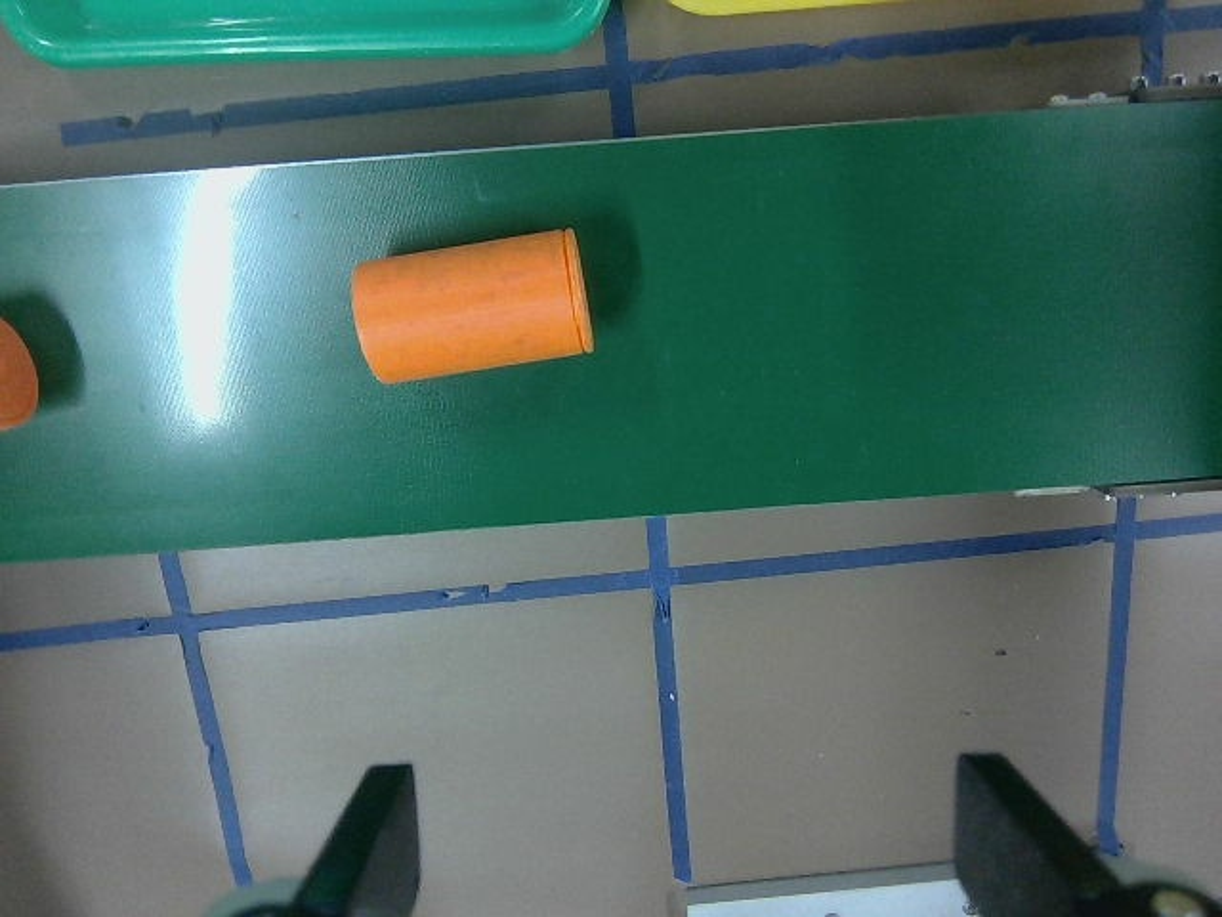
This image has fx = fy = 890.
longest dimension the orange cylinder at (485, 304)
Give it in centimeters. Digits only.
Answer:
8.3
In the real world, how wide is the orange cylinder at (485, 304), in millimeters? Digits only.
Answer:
45
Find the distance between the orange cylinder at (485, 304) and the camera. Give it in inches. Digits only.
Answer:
12.4
